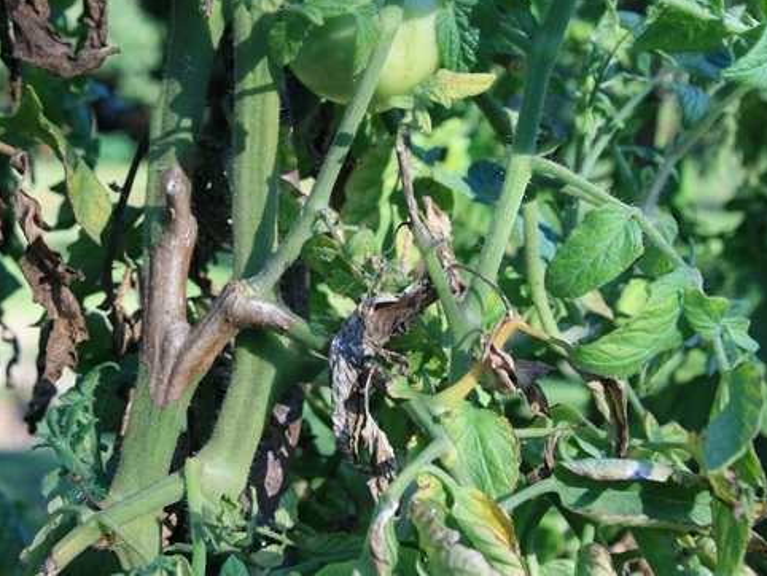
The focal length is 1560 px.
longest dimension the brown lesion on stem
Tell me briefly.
About 9.1 cm.
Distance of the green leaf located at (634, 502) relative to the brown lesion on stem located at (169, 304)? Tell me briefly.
Somewhere around 19.3 cm.
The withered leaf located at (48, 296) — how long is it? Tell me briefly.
About 10.5 cm, I think.
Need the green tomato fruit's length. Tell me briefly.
around 6.1 cm
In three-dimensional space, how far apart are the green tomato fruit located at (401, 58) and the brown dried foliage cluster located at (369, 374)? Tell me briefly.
Estimated: 12.3 cm.
